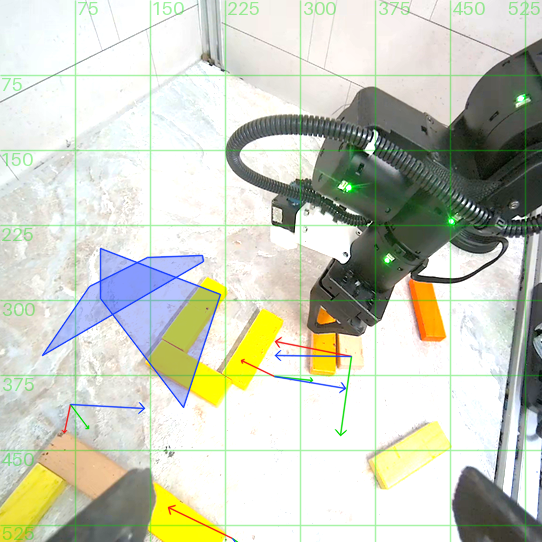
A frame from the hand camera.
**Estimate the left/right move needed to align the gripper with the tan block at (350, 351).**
Right by 5.7 centimeters

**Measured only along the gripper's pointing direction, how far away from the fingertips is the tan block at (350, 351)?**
About 25.1 centimeters

